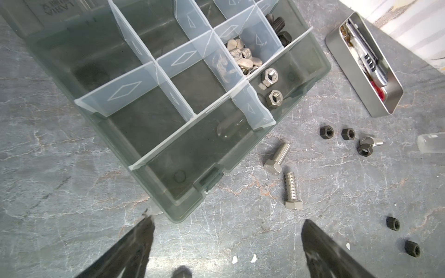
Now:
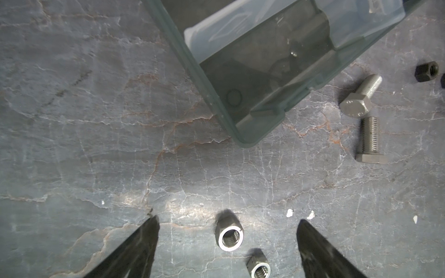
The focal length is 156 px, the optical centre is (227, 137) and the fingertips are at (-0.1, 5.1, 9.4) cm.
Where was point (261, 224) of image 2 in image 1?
[210, 274]
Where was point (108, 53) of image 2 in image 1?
[84, 162]
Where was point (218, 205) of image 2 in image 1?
[172, 263]
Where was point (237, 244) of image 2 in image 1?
out of view
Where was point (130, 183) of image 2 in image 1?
[96, 257]
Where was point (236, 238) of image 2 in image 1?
out of view
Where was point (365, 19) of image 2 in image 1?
[259, 119]
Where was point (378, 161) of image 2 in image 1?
[295, 207]
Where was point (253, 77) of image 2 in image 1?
[194, 159]
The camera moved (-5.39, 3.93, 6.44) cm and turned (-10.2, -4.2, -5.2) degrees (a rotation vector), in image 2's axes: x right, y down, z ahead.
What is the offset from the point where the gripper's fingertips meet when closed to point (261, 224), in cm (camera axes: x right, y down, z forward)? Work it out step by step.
Match in image 1: (210, 274)
Lens distortion: small
With the camera's turn undone = (210, 274) rotated by (10.2, 4.2, 5.2) degrees = (213, 229)
Parallax in x = 213 − 261 = -48 px
Pixels from centre = 213 − 227 = -14 px
Depth = (focal length × move right − pixels from centre × move ahead) / parallax = (156 × (-5.39) − (-14) × 6.44) / (-48) = (-840.84 − (-90.16)) / (-48) = -750.68 / (-48) = 15.6 cm
Right of the camera ≈ 3.4 cm
Down from the camera ≈ 8.2 cm
Offset = (right, down, depth) − fingertips = (3.4, 8.2, 15.6) − (-0.1, 5.1, 9.4) = (3.5, 3.1, 6.2) cm
Is that point where the fingertips would close? no
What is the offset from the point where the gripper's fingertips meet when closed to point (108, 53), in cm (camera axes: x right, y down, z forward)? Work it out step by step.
Match in image 1: (84, 162)
Lens distortion: small, but non-square pixels can throw off triangulation
Depth by eye ≈ 11.6 cm
Right of the camera ≈ -8.9 cm
Down from the camera ≈ -5.9 cm
Offset = (right, down, depth) − fingertips = (-8.9, -5.9, 11.6) − (-0.1, 5.1, 9.4) = (-8.8, -11.0, 2.2) cm
Is that point where the fingertips would close? no
